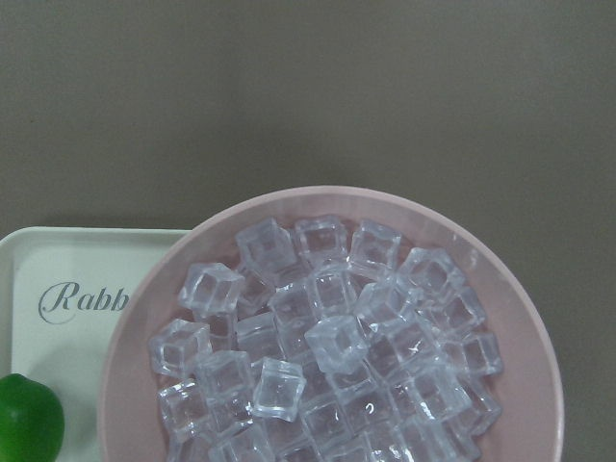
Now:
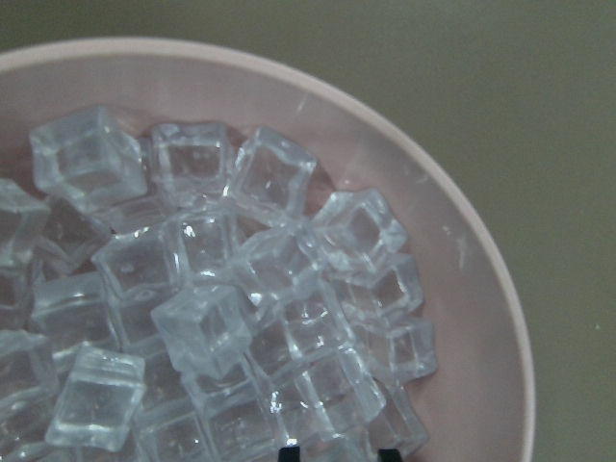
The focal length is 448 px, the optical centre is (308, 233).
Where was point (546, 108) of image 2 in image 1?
out of view
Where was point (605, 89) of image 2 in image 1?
out of view
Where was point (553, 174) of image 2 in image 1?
out of view
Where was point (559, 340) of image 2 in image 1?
out of view
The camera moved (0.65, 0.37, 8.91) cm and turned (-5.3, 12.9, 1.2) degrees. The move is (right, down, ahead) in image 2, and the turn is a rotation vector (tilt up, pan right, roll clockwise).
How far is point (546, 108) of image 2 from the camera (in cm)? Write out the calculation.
In image 1: out of view, so can't triangulate
Depth ≈ 23.8 cm
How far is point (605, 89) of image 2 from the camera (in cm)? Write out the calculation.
In image 1: out of view, so can't triangulate
Depth ≈ 24.5 cm
